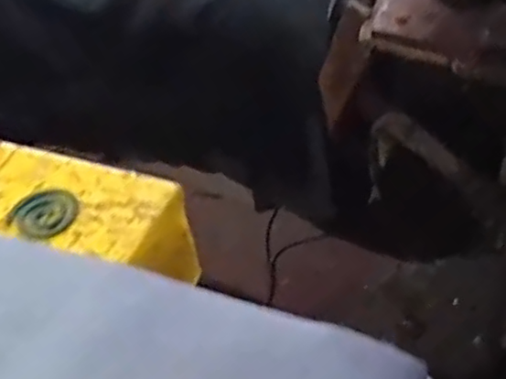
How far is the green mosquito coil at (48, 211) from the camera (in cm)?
69.8
